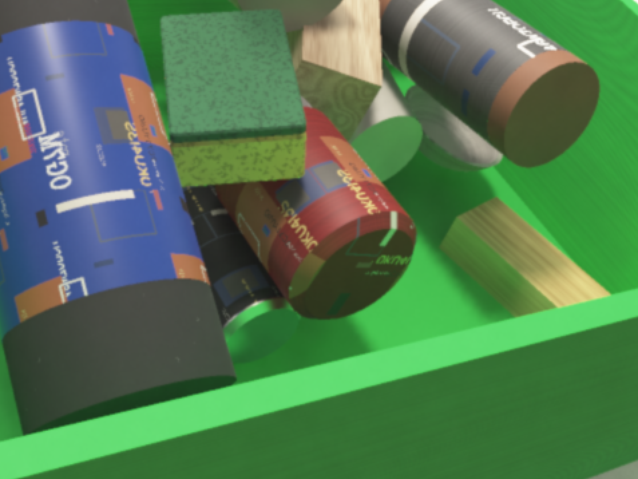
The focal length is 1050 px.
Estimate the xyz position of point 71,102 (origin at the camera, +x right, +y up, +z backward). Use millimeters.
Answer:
(-99, 55, -414)

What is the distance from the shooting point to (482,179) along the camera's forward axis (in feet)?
2.613

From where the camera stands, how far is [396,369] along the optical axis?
1.272ft

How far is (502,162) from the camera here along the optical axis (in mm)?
806

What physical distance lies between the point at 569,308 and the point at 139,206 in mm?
184

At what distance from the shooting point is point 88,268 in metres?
0.395

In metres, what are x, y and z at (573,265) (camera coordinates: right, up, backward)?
(0.168, -0.017, -0.708)

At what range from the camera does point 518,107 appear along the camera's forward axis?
59.1 cm

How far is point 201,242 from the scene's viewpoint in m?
0.577

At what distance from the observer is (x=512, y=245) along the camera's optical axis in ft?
2.300

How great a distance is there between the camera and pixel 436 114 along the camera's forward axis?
771 mm

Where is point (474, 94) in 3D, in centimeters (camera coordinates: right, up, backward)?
(9.0, 8.4, -61.3)

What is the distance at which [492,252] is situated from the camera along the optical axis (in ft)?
2.269
